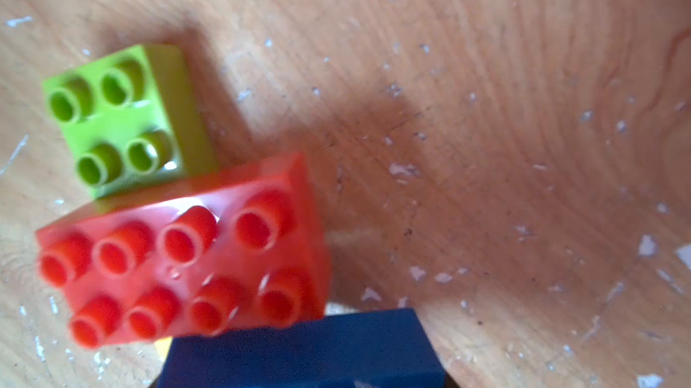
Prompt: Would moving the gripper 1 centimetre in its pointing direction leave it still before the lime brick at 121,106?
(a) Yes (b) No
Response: (a) Yes

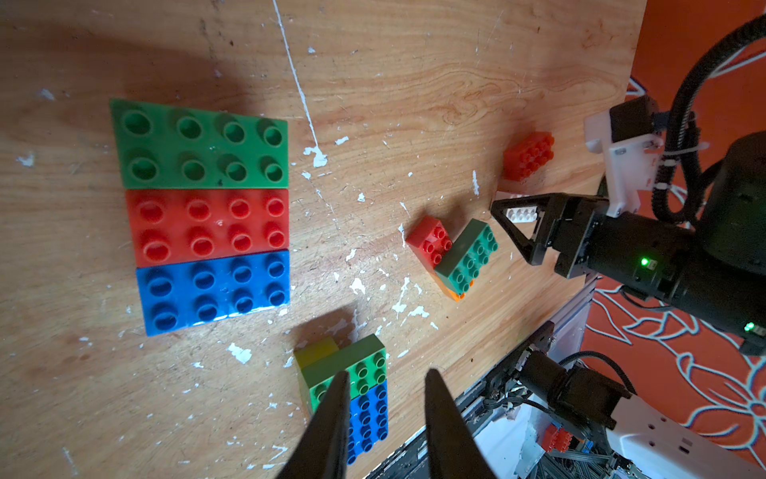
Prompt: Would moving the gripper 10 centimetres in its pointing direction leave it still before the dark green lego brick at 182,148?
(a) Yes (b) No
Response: (b) No

